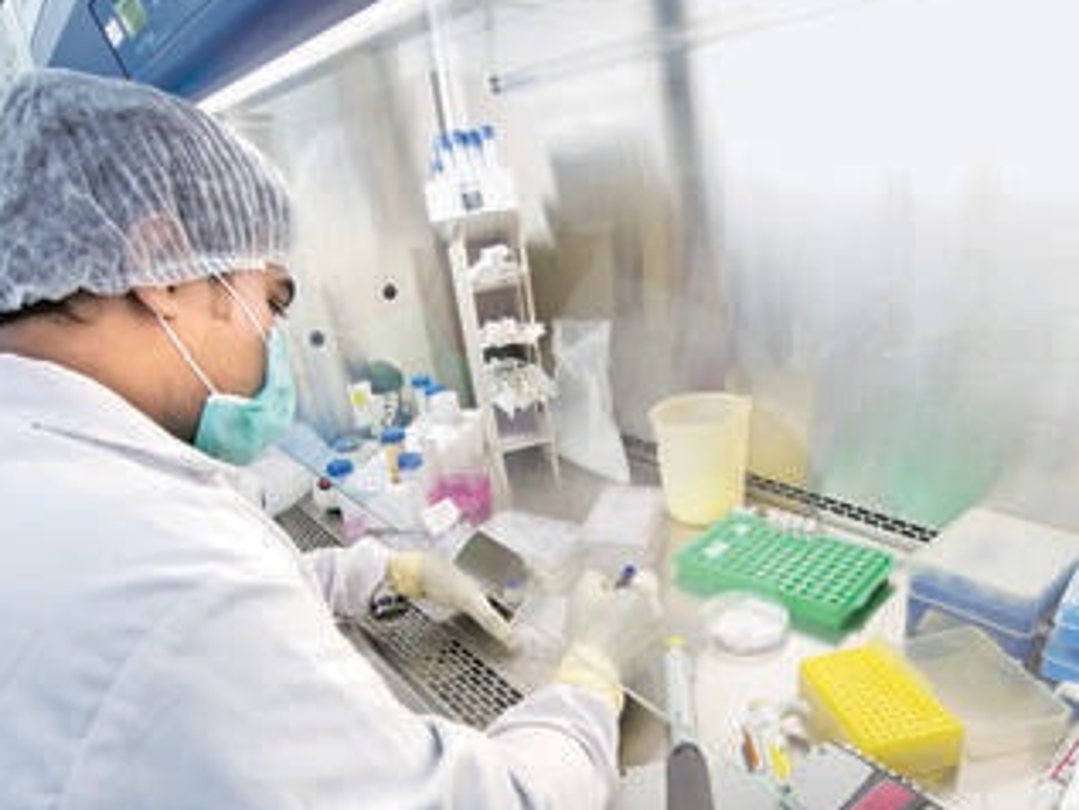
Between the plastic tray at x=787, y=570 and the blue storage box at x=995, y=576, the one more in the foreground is the blue storage box.
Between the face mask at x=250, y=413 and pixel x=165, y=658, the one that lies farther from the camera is the face mask at x=250, y=413.
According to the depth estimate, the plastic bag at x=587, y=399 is 110 centimetres from the camera.
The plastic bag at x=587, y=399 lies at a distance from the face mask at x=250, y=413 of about 46 centimetres.
